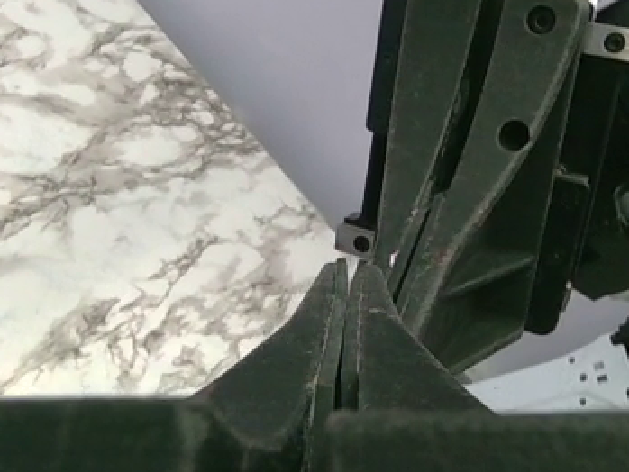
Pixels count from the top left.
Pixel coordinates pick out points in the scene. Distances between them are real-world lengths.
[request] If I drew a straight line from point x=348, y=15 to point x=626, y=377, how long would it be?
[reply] 51.3 centimeters
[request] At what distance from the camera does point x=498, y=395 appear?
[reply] 56.5 centimeters
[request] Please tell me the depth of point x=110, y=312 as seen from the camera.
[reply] 68.3 centimeters
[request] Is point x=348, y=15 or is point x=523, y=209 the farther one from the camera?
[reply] point x=348, y=15
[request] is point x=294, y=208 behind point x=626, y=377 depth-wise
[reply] yes
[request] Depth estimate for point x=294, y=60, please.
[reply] 88.6 centimeters
